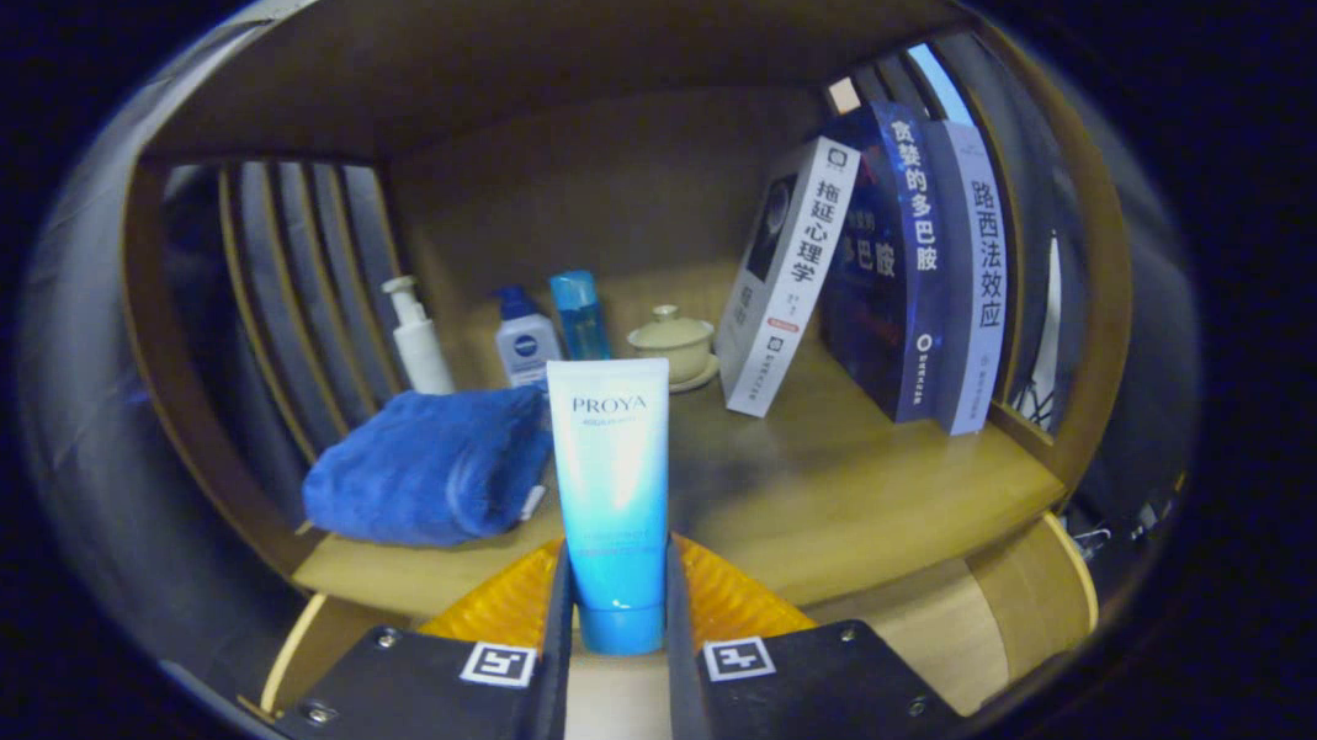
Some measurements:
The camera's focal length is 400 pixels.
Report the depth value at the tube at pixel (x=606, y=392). 11.4 centimeters.
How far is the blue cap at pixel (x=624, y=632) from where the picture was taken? 10.5 centimeters.
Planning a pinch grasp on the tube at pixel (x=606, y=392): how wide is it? 3.1 centimeters.
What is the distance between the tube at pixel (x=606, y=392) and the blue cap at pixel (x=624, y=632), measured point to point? 8.8 centimeters.
